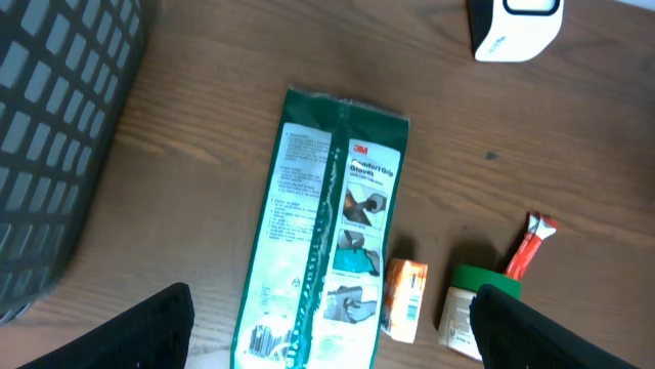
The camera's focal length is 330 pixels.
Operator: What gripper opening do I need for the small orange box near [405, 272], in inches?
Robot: 1.4
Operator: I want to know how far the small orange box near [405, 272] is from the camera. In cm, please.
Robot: 32.2
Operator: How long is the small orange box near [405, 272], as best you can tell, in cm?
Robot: 7.4
